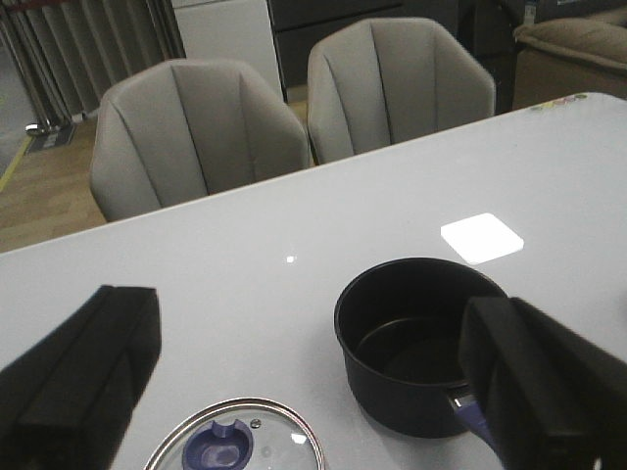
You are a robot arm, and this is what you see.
Operator: Along the viewing direction, how far away is the surface at (402,180) (mm)? Digits only.
Robot: 861
Operator: depth from camera for the surface at (185,200)
Answer in mm. Digits only.
Robot: 1161
Operator: Range to the surface at (470,447) (mm)? Digits only.
Robot: 436
Operator: Which sits closer to the camera, the surface at (483,109) or the surface at (288,219), in this frame?
Robot: surface at (288,219)
Operator: Depth to the surface at (182,253), please. Answer in mm. Digits only.
Robot: 766
Operator: How far would I have to move to get from the surface at (402,180) to the surface at (163,89) in a straight line (mm)? Digits only.
Robot: 607
